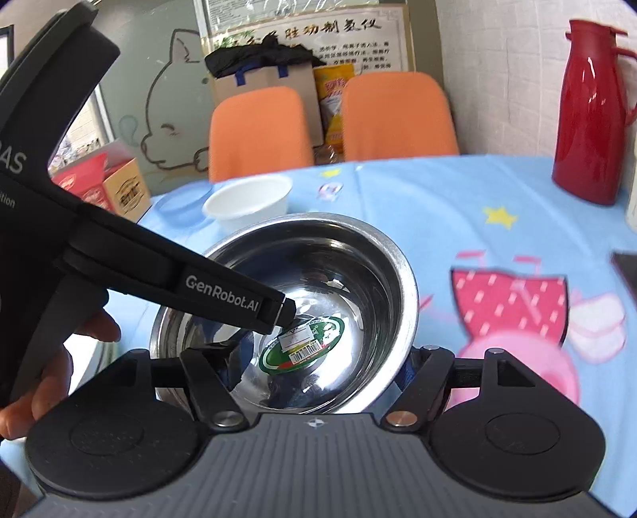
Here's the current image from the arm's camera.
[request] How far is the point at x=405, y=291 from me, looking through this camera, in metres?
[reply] 0.115
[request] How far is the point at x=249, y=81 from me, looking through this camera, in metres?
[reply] 1.037
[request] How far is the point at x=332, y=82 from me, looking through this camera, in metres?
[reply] 1.119
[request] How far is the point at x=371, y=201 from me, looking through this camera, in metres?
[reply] 0.390
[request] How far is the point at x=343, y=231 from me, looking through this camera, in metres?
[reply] 0.153
